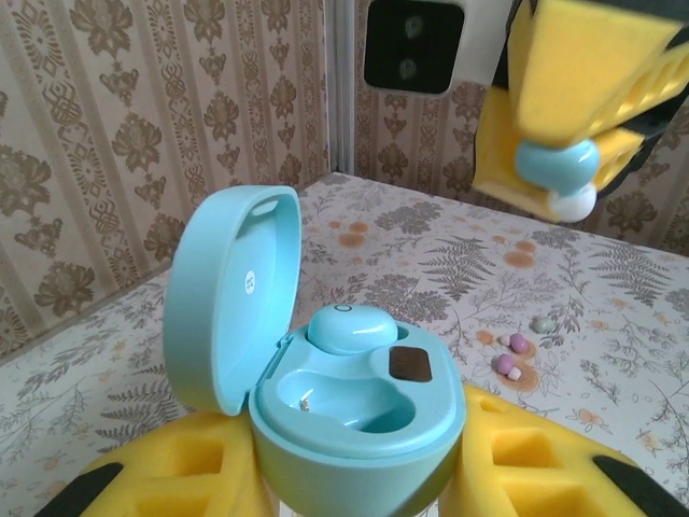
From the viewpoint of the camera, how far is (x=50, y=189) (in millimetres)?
453

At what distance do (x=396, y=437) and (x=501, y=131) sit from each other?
11.0 centimetres

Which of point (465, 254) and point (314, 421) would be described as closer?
point (314, 421)

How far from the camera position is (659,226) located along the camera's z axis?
25.24 inches

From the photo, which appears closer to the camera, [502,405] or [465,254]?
[502,405]

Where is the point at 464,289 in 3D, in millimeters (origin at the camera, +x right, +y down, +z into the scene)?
(147, 38, 529)

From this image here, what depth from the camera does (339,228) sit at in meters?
0.660

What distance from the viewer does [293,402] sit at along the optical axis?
0.076 m

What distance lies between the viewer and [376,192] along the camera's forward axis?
0.773 m

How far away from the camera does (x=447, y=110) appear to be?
2.422ft

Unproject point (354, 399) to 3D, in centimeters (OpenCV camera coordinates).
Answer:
(0.1, 2.6, 7.8)

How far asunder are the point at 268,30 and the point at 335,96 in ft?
0.661

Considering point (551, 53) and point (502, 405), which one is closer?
point (502, 405)

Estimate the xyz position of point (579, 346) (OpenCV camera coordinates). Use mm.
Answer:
(247, 93, 444)

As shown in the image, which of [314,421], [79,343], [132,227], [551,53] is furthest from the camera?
[132,227]

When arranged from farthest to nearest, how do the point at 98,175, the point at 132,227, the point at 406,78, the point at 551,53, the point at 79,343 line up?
the point at 132,227, the point at 98,175, the point at 79,343, the point at 406,78, the point at 551,53

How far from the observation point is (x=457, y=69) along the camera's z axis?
0.627 ft

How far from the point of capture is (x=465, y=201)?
0.803 metres

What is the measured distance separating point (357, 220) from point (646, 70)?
578mm

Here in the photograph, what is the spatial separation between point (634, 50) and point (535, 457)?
9.7 cm

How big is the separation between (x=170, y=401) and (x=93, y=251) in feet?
0.792

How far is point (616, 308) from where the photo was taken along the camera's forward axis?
0.494 m

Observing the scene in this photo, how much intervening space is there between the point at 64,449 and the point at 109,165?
1.039 feet
